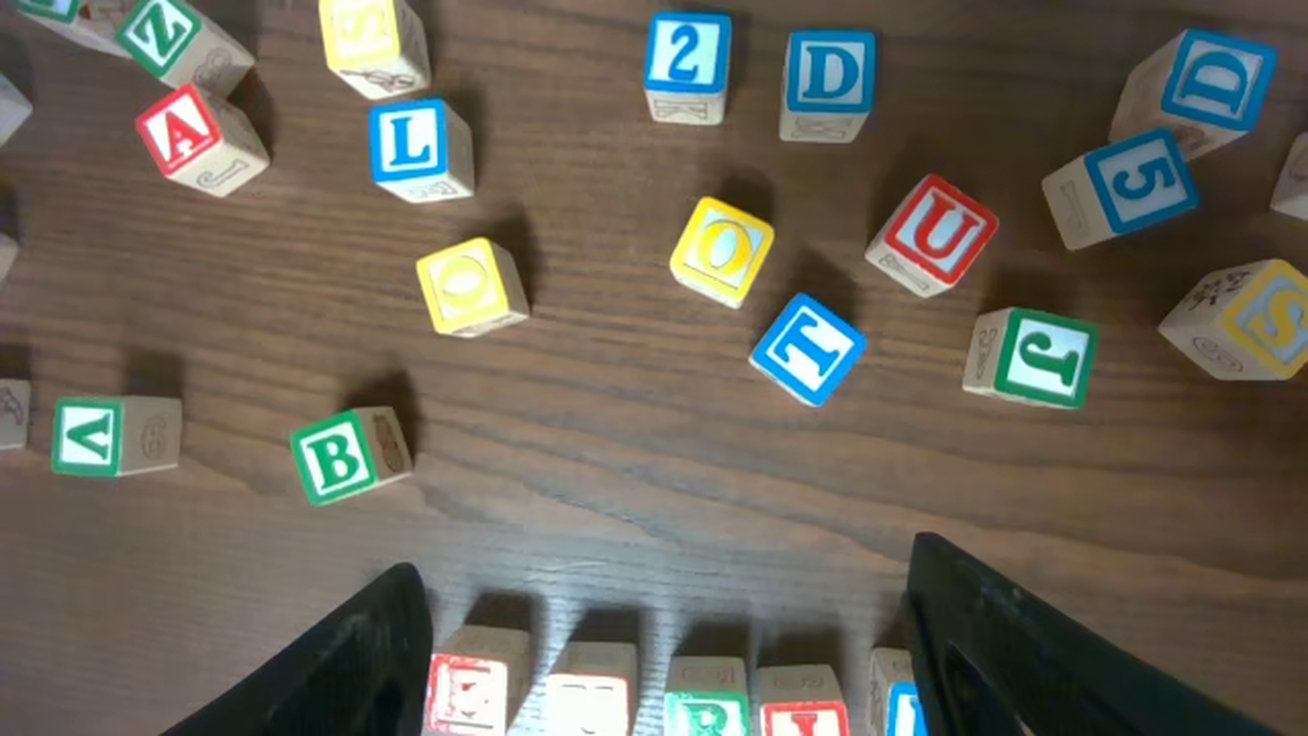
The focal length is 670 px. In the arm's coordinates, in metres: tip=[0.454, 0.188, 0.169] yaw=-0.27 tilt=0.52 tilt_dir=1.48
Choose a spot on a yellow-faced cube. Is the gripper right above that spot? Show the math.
Yellow-faced cube: at (724, 246)
Spot straight below the gripper: (691, 487)
Offset right in the image ≈ 0.013 m
Offset up in the image ≈ 0.089 m
Image right, in the arm's axes = (cos(yaw), sin(yaw)) = (cos(-0.27), sin(-0.27)) = (0.964, -0.267)
Image up, in the arm's axes = (-sin(yaw), cos(yaw)) = (0.267, 0.964)
Move = offset right × image right + offset up × image up = 0.013 × (0.964, -0.267) + 0.089 × (0.267, 0.964) = (0.036, 0.082) m
New position = tip + move = (0.454, 0.188) + (0.036, 0.082) = (0.490, 0.270) m
Length of the move = √(0.036² + 0.082²) = 0.090 m
Lined up (within 0.02 m)? 0.090 ≥ 0.02, so no
